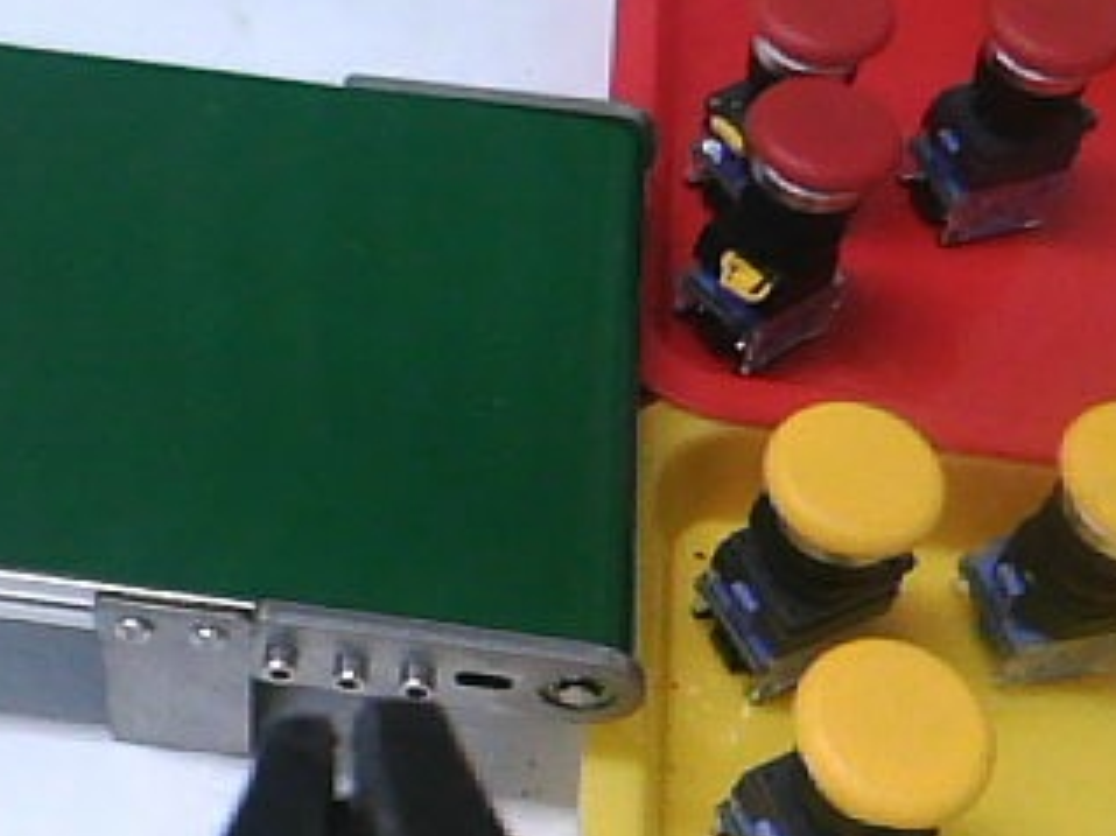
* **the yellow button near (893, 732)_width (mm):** 37
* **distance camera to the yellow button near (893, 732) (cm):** 33
